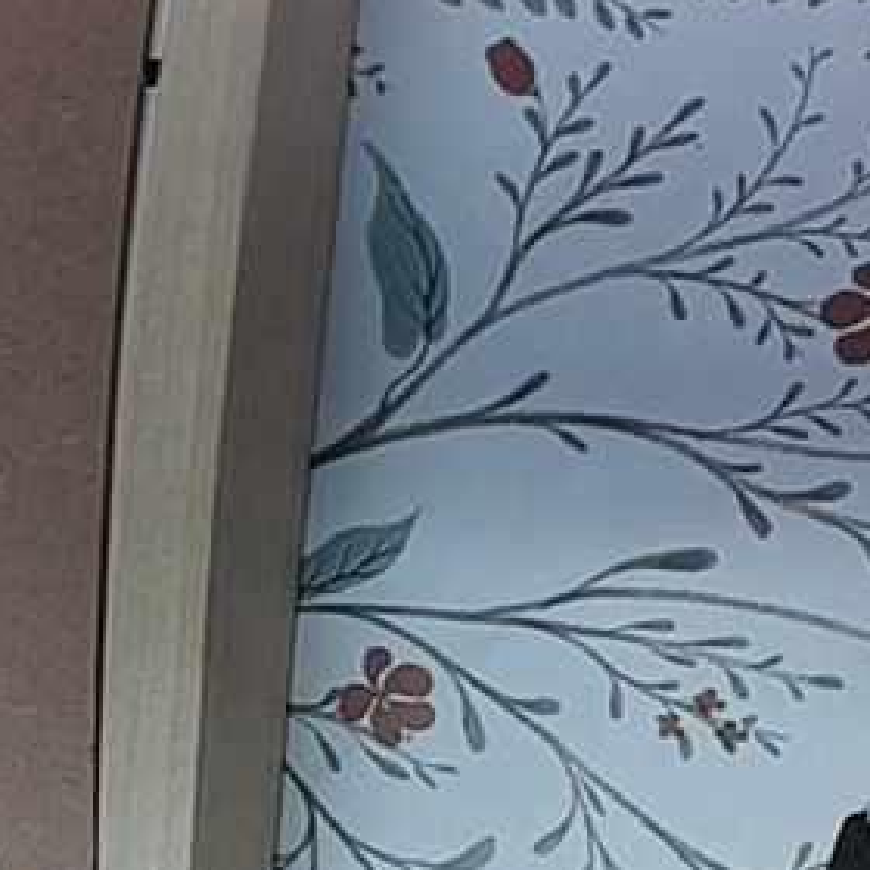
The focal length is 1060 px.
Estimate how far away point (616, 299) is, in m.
0.144
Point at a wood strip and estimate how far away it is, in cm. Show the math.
Location: (237, 169)
Endpoints: (122, 355), (314, 374)
Span in the image = sqrt((314 - 122)**2 + (374 - 355)**2) = 193 px
Actual span ~ 2.9 cm
Depth = focal length * actual span / span in the image = 1060 * 2.9 / 193 = 15.9 cm
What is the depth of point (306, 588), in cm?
16.3
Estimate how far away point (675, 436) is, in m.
0.140
